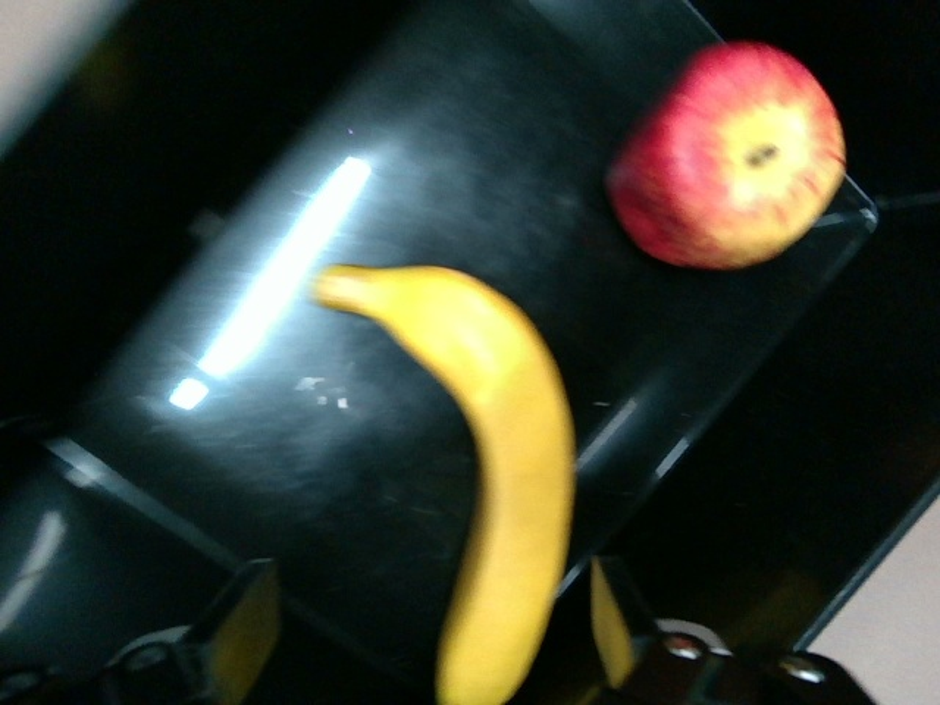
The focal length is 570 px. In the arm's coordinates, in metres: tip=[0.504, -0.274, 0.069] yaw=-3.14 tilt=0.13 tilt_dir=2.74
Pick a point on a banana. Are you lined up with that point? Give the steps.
Banana: pixel (500, 456)
Spot straight below the gripper: (428, 481)
Offset right in the image ≈ 0.022 m
Offset up in the image ≈ 0.028 m
Image right, in the arm's axes = (cos(yaw), sin(yaw)) = (cos(-3.14), sin(-3.14)) = (-1.000, -0.002)
Image up, in the arm's axes = (-sin(yaw), cos(yaw)) = (0.002, -1.000)
Move = offset right · image right + offset up · image up = 0.022 · (-1.000, -0.002) + 0.028 · (0.002, -1.000) = (-0.022, -0.028) m
New position = tip + move = (0.504, -0.274) + (-0.022, -0.028) = (0.482, -0.302) m
Distance to move = √((-0.022)² + (-0.028)²) = 0.036 m
Lined up (within 0.02 m)? 0.036 ≥ 0.02, so no
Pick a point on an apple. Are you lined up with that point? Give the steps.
Apple: pixel (726, 154)
Spot straight below the gripper: (428, 481)
Offset right in the image ≈ 0.090 m
Offset up in the image ≈ 0.120 m
Image right, in the arm's axes = (cos(yaw), sin(yaw)) = (cos(-3.14), sin(-3.14)) = (-1.000, -0.002)
Image up, in the arm's axes = (-sin(yaw), cos(yaw)) = (0.002, -1.000)
Move = offset right · image right + offset up · image up = 0.090 · (-1.000, -0.002) + 0.120 · (0.002, -1.000) = (-0.090, -0.120) m
New position = tip + move = (0.504, -0.274) + (-0.090, -0.120) = (0.414, -0.394) m
Distance to move = √((-0.090)² + (-0.120)²) = 0.150 m
Lined up (within 0.02 m)? 0.150 ≥ 0.02, so no
